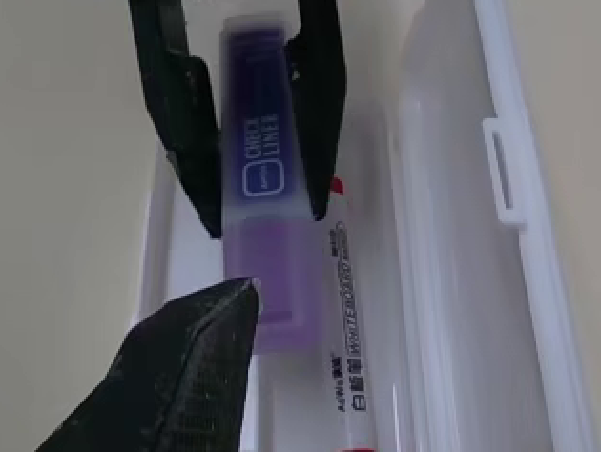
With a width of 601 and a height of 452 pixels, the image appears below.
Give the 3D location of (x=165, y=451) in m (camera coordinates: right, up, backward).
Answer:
(-0.012, -0.020, -0.067)

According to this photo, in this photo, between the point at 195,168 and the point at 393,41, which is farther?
the point at 393,41

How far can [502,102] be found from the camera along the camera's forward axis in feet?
0.536

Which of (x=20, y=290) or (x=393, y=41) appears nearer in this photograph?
(x=20, y=290)

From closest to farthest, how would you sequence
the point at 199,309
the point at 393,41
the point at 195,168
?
the point at 199,309 → the point at 195,168 → the point at 393,41

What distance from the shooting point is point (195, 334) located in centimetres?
8.0

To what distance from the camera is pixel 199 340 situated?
0.080 meters

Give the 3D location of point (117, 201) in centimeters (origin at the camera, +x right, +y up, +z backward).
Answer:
(-6.4, 0.9, -27.8)

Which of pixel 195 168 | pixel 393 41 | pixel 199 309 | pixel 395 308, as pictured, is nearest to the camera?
pixel 199 309

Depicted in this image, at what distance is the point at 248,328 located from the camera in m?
0.098

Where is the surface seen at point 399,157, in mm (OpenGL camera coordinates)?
(38, 26, -284)

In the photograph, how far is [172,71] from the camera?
20.8 cm

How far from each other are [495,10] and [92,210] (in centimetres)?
16.1

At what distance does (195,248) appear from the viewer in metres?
0.267

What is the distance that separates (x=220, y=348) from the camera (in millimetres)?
86

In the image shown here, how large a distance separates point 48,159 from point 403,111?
5.30 inches

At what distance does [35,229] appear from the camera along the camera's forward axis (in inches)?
10.79

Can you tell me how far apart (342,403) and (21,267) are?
0.393 ft

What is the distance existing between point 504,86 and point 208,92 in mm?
93

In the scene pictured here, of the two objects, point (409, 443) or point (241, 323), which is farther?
point (409, 443)

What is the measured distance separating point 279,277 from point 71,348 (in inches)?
3.41

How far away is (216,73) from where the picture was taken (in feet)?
1.003

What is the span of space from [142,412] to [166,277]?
0.195 metres
